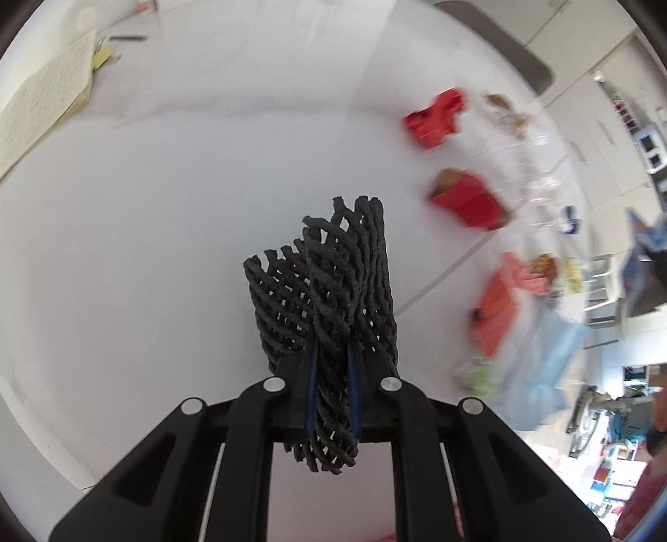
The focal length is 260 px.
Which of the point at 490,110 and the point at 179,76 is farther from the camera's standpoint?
the point at 490,110

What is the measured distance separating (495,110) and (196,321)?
0.49 metres

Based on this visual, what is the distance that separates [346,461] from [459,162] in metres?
0.29

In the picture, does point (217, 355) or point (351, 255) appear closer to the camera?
point (351, 255)

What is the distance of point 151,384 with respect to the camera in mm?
144

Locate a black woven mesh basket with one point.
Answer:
(336,285)

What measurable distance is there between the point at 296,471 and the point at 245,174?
9.22 inches

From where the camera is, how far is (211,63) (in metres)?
0.21

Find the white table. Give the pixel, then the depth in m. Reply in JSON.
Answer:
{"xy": [165, 208], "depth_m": 0.173}

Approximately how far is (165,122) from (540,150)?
559mm

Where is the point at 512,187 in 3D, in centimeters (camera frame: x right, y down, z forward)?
(22.9, -10.7, 26.9)

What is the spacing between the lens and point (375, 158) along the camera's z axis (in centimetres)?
22.5

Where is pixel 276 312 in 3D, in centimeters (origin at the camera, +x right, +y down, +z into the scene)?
(-2.7, 2.0, 12.2)

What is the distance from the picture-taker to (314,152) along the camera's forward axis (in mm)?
212

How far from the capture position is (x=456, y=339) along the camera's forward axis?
204 millimetres

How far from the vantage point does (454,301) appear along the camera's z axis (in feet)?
0.69

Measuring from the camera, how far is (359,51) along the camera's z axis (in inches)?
10.61

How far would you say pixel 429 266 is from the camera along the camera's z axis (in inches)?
8.35

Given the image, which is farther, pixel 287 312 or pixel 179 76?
pixel 179 76
